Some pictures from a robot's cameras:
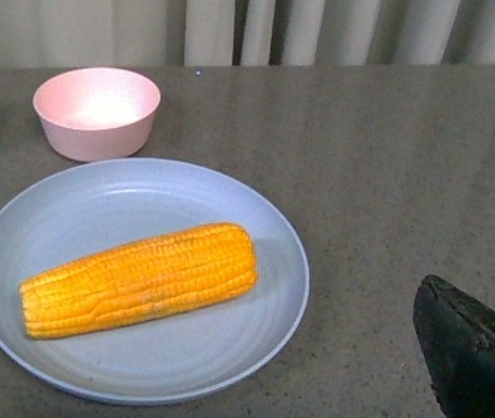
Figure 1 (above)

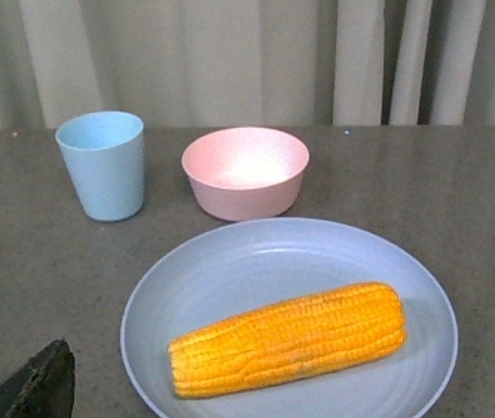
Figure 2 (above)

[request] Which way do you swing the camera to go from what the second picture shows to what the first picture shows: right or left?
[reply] Right
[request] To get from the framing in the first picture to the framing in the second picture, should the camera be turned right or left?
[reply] Left
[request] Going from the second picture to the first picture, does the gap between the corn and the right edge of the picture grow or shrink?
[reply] Grow
